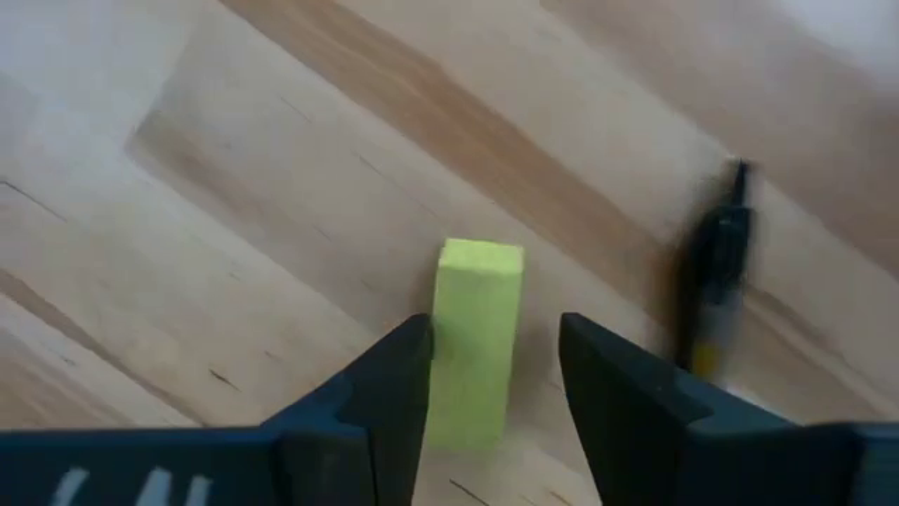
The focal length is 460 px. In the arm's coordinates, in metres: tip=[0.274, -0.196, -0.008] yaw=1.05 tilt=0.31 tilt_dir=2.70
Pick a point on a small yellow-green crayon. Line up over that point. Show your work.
Small yellow-green crayon: pixel (475, 342)
Going straight down, the gripper lands at: (501, 331)
Error right in the picture ~ -0.006 m
Error up in the picture ~ -0.001 m
Picture right, in the arm's axes = (cos(yaw), sin(yaw)) = (cos(1.05), sin(1.05)) = (0.498, 0.867)
Picture up, in the arm's axes = (-sin(yaw), cos(yaw)) = (-0.867, 0.498)
Move = error right * picture right + error up * picture up = -0.006 * (0.498, 0.867) + (-0.001) * (-0.867, 0.498) = (-0.002, -0.006) m
New position = tip + move = (0.274, -0.196) + (-0.002, -0.006) = (0.272, -0.202) m
Length of the move = sqrt((-0.002)**2 + (-0.006)**2) = 0.006 m
Lined up to begin with (within 0.02 m)? 0.006 < 0.02, so yes
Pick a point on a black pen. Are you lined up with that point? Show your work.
Black pen: pixel (717, 267)
Going straight down, the gripper lands at: (501, 331)
Error right in the picture ~ 0.050 m
Error up in the picture ~ 0.016 m
Picture right, in the arm's axes = (cos(yaw), sin(yaw)) = (cos(1.05), sin(1.05)) = (0.498, 0.867)
Picture up, in the arm's axes = (-sin(yaw), cos(yaw)) = (-0.867, 0.498)
Move = error right * picture right + error up * picture up = 0.050 * (0.498, 0.867) + 0.016 * (-0.867, 0.498) = (0.011, 0.051) m
New position = tip + move = (0.274, -0.196) + (0.011, 0.051) = (0.285, -0.145) m
Length of the move = sqrt(0.011**2 + 0.051**2) = 0.052 m
Lined up (within 0.02 m)? 0.052 >= 0.02, so no
